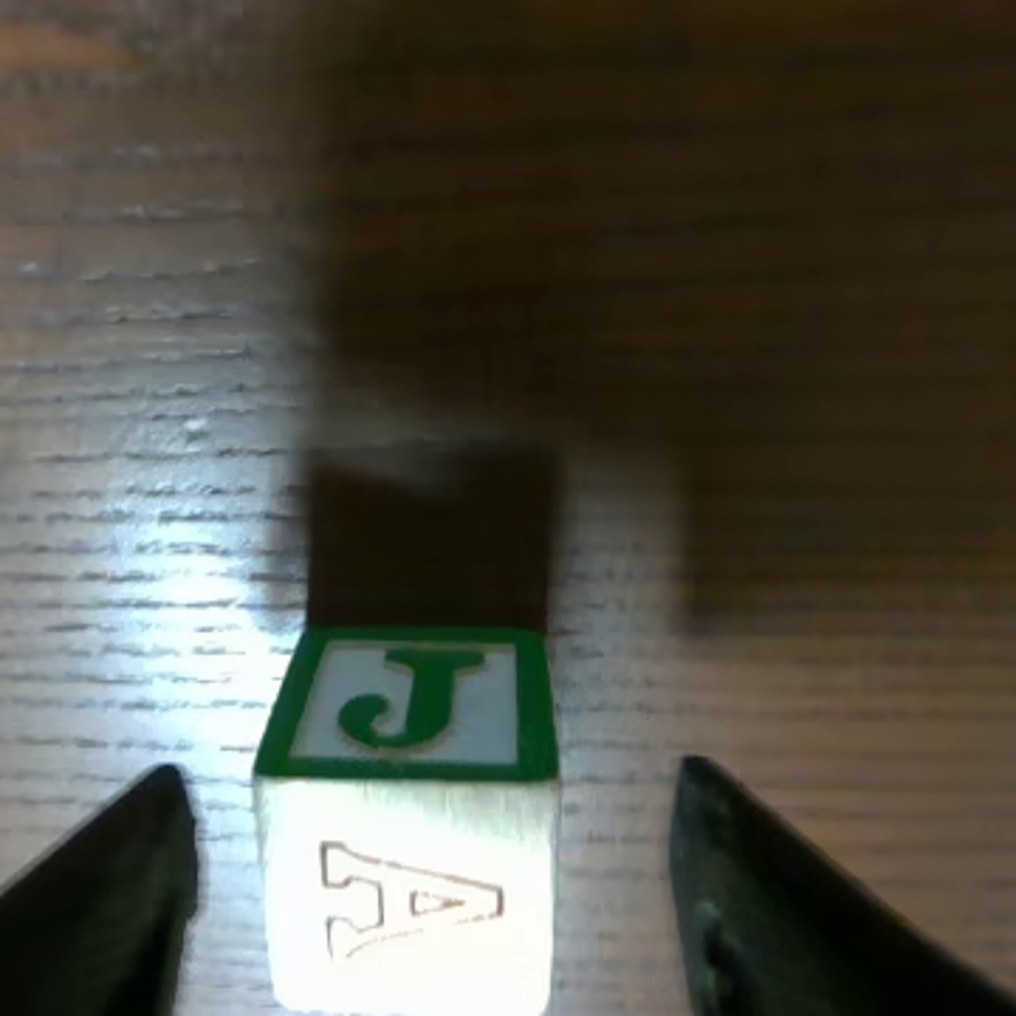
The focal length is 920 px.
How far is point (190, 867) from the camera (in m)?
0.095
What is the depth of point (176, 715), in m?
0.120
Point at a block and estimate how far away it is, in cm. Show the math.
Pixel: (407, 763)
Opposite edges: (261, 822), (554, 822)
Apparent size = 554 - 261 = 293 px
Actual size ≈ 2.9 cm
Depth = focal length × actual size / apparent size = 920 × 2.9 / 293 = 9.1 cm
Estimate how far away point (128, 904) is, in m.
0.076
